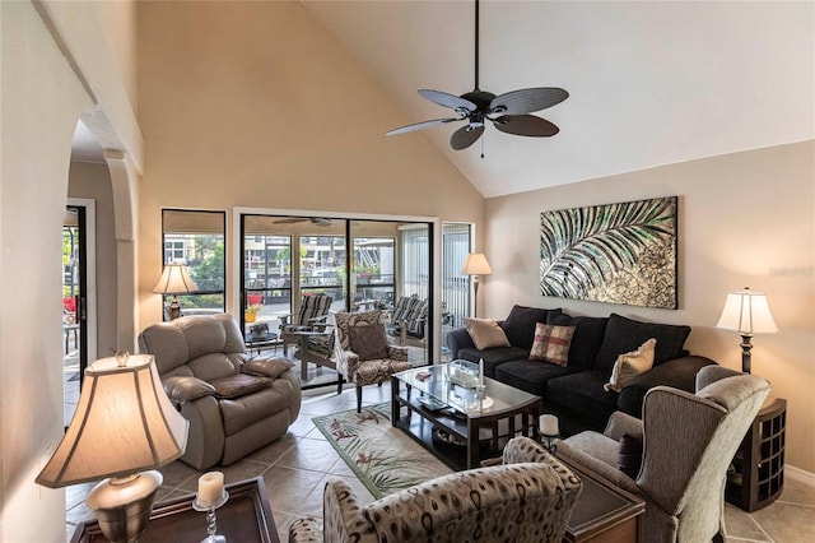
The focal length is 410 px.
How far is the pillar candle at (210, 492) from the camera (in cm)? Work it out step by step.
Opposite edges: (210, 471), (210, 507)
Actual span ≈ 12.6 cm
Span in pixels = 507 − 471 = 36 px
Distance = focal length × actual span / span in pixels = 410 × 12.6 / 36 = 143.5 cm
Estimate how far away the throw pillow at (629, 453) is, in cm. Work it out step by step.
Opposite edges: (632, 434), (629, 476)
Actual span ≈ 20.9 cm
Span in pixels = √((632 − 629)² + (476 − 434)²) = 42 px
Distance = focal length × actual span / span in pixels = 410 × 20.9 / 42 = 204.0 cm
